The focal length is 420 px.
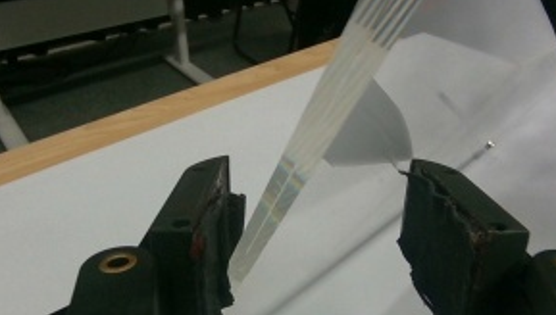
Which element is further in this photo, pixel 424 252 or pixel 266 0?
pixel 266 0

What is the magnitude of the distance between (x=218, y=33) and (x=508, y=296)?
2439 millimetres

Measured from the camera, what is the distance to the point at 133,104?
5.669 ft

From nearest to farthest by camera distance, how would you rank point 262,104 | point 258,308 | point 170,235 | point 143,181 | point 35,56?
1. point 170,235
2. point 258,308
3. point 143,181
4. point 262,104
5. point 35,56

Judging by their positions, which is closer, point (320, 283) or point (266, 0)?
point (320, 283)

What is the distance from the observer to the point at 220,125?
16.06 inches

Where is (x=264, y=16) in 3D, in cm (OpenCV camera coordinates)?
(-8.3, -87.2, 263.2)

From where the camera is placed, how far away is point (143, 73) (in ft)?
6.43

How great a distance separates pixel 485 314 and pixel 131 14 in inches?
75.92

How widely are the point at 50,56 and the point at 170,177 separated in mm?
1987

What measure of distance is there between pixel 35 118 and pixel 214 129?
59.39 inches

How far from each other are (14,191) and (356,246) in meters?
0.26

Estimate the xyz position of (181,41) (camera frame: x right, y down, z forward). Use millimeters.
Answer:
(-433, -522, 1911)

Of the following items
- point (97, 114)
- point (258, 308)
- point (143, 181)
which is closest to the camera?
point (258, 308)

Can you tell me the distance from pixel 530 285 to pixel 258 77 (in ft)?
1.60

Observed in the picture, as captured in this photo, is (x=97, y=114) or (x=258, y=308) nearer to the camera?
(x=258, y=308)

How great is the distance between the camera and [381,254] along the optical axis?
0.923 ft

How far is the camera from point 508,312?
0.07 meters

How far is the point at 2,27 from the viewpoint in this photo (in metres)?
1.52

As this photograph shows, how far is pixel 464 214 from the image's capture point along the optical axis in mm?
79

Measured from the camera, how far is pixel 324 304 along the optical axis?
0.815 ft

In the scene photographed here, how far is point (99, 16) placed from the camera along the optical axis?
67.03 inches

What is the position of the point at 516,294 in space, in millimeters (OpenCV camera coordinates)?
(42, 24, 72)
